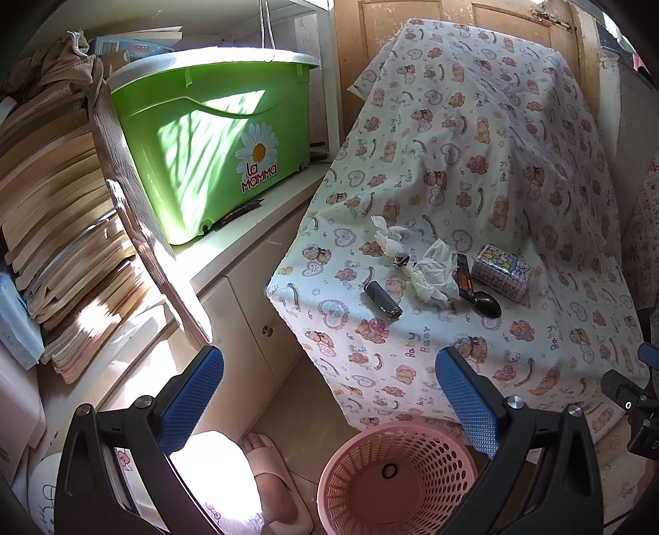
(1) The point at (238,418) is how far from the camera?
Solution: ~44.8 cm
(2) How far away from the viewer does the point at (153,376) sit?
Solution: ~24.7 cm
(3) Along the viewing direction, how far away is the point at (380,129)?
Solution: ~39.3 cm
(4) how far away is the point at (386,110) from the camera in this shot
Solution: ~38.6 cm
